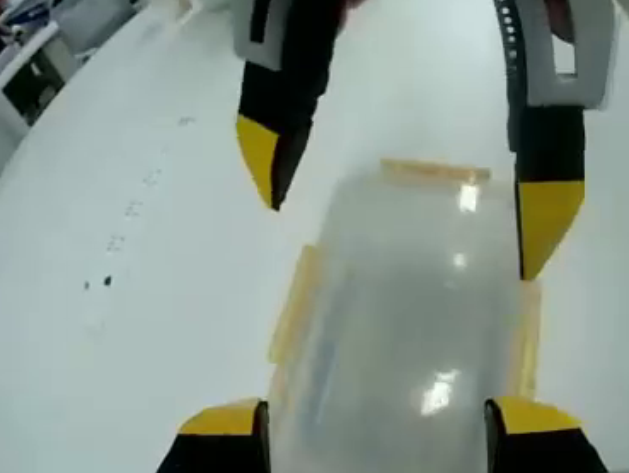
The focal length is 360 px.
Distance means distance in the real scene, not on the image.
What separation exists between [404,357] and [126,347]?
0.222 metres

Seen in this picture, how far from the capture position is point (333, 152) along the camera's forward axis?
308 millimetres

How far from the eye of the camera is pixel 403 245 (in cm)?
24.7

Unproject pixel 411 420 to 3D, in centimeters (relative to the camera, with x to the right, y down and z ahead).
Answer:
(5.3, 10.9, 18.7)

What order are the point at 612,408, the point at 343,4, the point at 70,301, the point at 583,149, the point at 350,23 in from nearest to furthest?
the point at 583,149 → the point at 343,4 → the point at 612,408 → the point at 70,301 → the point at 350,23

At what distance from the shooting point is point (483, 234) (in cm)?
23.3

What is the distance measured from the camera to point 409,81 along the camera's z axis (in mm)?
337

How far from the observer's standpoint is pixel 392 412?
0.632 feet

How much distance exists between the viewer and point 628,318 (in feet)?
0.557

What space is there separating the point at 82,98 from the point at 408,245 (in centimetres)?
70.8

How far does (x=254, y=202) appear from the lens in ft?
0.993

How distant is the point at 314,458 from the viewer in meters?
0.190

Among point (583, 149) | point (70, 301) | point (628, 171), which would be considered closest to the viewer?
point (583, 149)

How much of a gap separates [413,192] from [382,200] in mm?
25

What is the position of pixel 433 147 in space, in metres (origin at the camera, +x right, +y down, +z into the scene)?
(0.098, -0.075, 0.284)

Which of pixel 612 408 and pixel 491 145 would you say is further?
pixel 491 145

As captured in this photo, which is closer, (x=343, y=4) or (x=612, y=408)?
(x=343, y=4)

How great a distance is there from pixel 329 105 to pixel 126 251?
24.6 cm

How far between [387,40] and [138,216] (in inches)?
13.65

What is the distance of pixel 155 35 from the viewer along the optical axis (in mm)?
642

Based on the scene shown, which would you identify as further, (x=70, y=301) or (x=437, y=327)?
(x=70, y=301)

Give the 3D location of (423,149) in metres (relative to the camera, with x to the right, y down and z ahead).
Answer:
(0.089, -0.073, 0.285)

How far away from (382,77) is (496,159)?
0.516 feet
